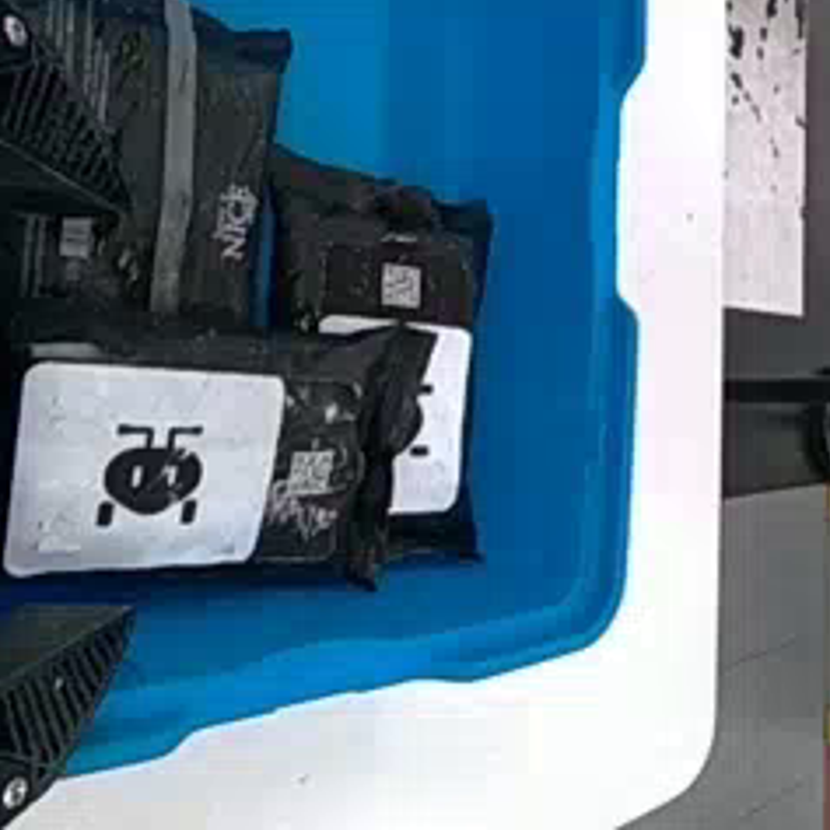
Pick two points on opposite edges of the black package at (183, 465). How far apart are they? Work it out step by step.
Actual span ≈ 6.2 cm
Edge pixels: (180, 328), (186, 566)
Span in the image = √((186 − 180)² + (566 − 328)²) = 238 px
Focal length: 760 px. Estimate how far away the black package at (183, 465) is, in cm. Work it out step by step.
Distance = focal length × actual span ÷ span in the image = 760 × 6.2 ÷ 238 = 19.8 cm
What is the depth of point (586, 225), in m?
0.270
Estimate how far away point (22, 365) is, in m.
0.169
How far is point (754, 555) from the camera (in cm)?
191.8
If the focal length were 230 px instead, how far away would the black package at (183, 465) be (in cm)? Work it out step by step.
Distance = focal length × actual span ÷ span in the image = 230 × 6.2 ÷ 238 = 6.0 cm
